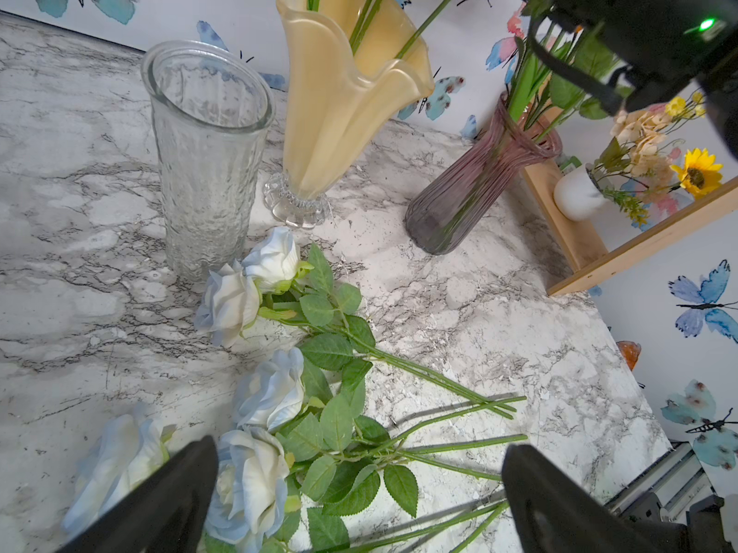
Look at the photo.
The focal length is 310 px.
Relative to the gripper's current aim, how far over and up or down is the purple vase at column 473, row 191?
Right: 15.1 cm; up: 0.2 cm.
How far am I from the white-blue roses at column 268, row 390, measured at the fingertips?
17.9 cm.
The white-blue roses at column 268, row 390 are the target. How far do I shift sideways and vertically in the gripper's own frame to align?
Left: 7.4 cm; down: 10.2 cm.
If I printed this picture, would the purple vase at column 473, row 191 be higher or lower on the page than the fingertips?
Higher.
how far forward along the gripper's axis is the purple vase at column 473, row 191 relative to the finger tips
35.2 cm.
